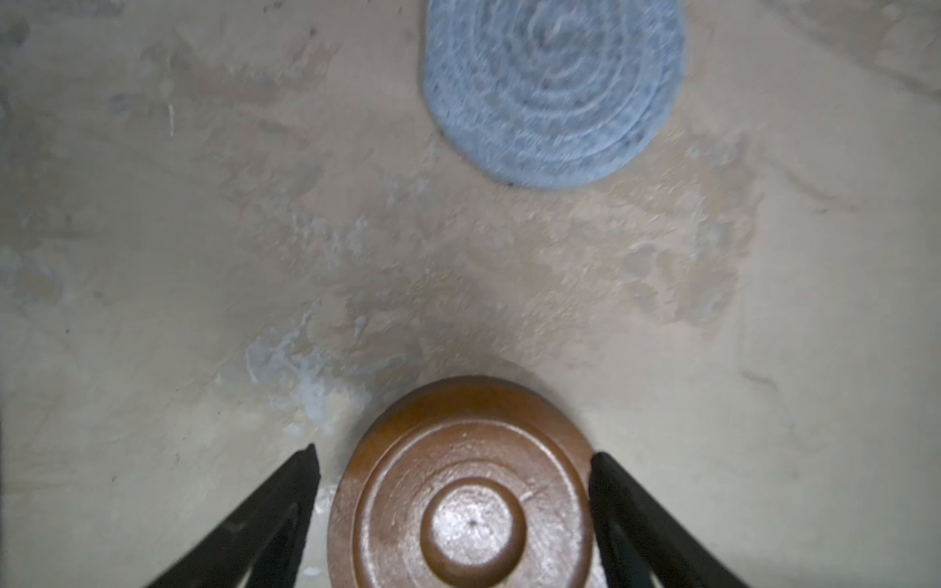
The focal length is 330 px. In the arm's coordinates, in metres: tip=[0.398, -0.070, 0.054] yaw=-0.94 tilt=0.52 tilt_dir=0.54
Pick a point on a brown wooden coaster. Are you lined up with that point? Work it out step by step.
Brown wooden coaster: pixel (462, 501)
Where the gripper would land: (445, 433)
Error right in the picture ≈ 0.006 m
Error up in the picture ≈ -0.027 m
Picture right, in the arm's axes = (cos(yaw), sin(yaw)) = (cos(-0.94), sin(-0.94)) = (0.590, -0.808)
Picture up, in the arm's axes = (-sin(yaw), cos(yaw)) = (0.808, 0.590)
Move = error right · picture right + error up · picture up = 0.006 · (0.590, -0.808) + (-0.027) · (0.808, 0.590) = (-0.018, -0.021) m
Target = tip + move = (0.398, -0.070) + (-0.018, -0.021) = (0.380, -0.091) m
Length of the move = √((-0.018)² + (-0.021)²) = 0.028 m
Lined up (within 0.02 m)? 0.028 ≥ 0.02, so no
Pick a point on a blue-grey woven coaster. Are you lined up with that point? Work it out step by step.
Blue-grey woven coaster: pixel (550, 80)
Where the gripper would land: (445, 433)
Error right in the picture ≈ 0.041 m
Error up in the picture ≈ 0.127 m
Picture right, in the arm's axes = (cos(yaw), sin(yaw)) = (cos(-0.94), sin(-0.94)) = (0.590, -0.808)
Picture up, in the arm's axes = (-sin(yaw), cos(yaw)) = (0.808, 0.590)
Move = error right · picture right + error up · picture up = 0.041 · (0.590, -0.808) + 0.127 · (0.808, 0.590) = (0.127, 0.042) m
Target = tip + move = (0.398, -0.070) + (0.127, 0.042) = (0.525, -0.028) m
Length of the move = √(0.127² + 0.042²) = 0.134 m
Lined up (within 0.02 m)? 0.134 ≥ 0.02, so no
